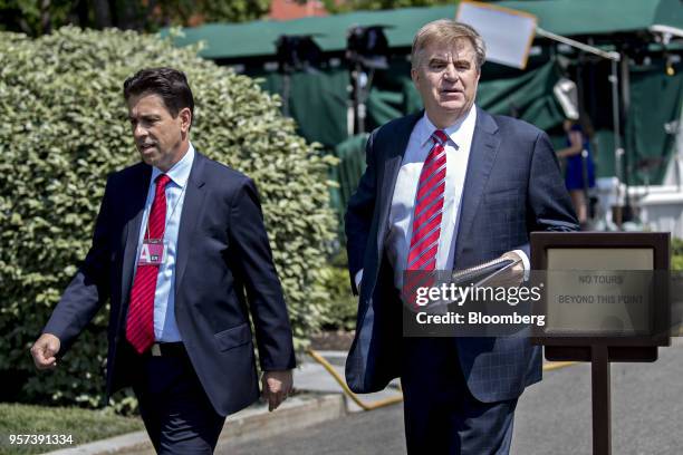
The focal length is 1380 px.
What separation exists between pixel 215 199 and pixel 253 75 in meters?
16.2

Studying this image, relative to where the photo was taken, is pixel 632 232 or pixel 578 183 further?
pixel 578 183

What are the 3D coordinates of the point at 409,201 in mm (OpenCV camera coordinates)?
(233, -90, 4758)

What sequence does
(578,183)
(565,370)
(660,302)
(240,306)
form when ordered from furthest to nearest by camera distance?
(578,183) → (565,370) → (240,306) → (660,302)

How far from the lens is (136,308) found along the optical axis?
502 centimetres

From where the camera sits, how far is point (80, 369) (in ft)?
29.6

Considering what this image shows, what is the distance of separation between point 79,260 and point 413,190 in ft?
15.0

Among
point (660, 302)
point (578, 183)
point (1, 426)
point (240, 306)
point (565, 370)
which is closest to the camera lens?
point (660, 302)

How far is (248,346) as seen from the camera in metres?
5.18

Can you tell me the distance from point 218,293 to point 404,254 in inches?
29.9

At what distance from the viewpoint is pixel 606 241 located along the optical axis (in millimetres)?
4207

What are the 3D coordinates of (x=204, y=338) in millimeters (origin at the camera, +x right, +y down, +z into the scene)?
(-492, 400, 4969)

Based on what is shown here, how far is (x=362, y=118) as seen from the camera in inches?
789

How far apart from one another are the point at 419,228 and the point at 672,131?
15.9 m

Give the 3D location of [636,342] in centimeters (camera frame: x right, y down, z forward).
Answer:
(90, 35, 419)

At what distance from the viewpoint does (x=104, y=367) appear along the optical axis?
899 cm

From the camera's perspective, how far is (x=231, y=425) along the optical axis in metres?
8.70

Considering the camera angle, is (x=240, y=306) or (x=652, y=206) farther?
(x=652, y=206)

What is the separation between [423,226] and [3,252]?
5020 mm

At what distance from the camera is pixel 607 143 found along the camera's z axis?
20.4m

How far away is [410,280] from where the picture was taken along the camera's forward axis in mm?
4648

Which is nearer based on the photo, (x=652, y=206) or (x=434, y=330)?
(x=434, y=330)

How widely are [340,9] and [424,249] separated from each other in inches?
1164
